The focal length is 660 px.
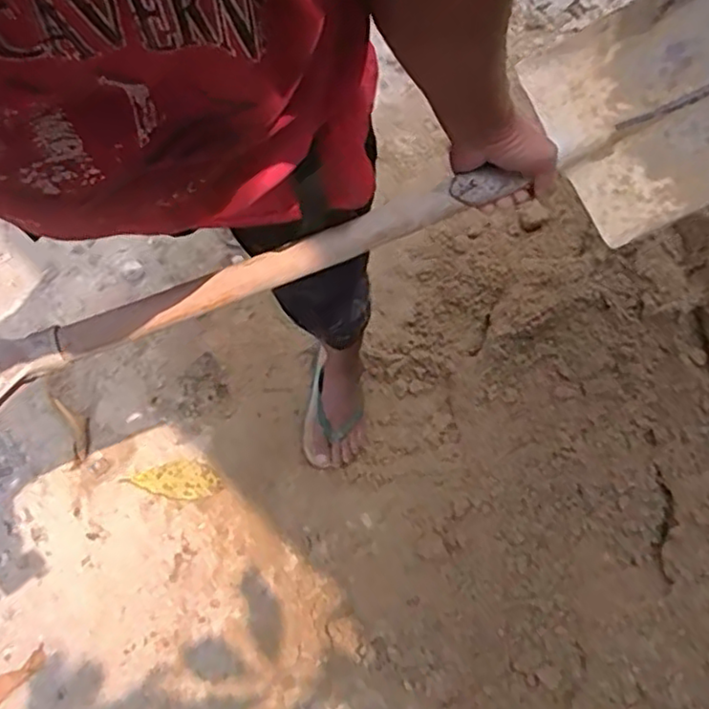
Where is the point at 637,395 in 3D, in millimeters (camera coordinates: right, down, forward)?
(494, 66, 1185)

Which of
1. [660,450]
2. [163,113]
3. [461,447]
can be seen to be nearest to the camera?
[163,113]

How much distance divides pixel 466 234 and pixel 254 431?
0.58m

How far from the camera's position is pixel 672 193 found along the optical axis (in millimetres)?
674

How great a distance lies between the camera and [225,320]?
53.38 inches

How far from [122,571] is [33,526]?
205 mm

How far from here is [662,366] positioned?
114.3cm

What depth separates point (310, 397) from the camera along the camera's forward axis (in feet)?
4.34

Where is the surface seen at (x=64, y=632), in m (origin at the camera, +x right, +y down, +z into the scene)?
(-0.562, 0.530, 1.306)

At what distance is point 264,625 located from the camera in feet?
4.22

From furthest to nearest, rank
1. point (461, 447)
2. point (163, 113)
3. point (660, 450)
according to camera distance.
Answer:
point (461, 447) → point (660, 450) → point (163, 113)

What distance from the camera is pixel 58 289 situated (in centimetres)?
137.3

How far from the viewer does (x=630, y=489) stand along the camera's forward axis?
3.790ft

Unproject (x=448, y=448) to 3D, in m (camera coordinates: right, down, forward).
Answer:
(0.176, 0.172, 1.275)

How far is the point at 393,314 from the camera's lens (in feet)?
4.44

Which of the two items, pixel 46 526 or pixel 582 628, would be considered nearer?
pixel 582 628

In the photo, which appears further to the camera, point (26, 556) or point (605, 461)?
point (26, 556)

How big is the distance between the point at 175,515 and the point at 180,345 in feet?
1.11

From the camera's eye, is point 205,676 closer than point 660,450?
No

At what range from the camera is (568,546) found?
1170 millimetres

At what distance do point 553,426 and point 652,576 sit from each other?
278 millimetres

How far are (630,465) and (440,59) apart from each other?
880mm

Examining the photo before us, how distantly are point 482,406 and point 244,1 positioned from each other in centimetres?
107.2
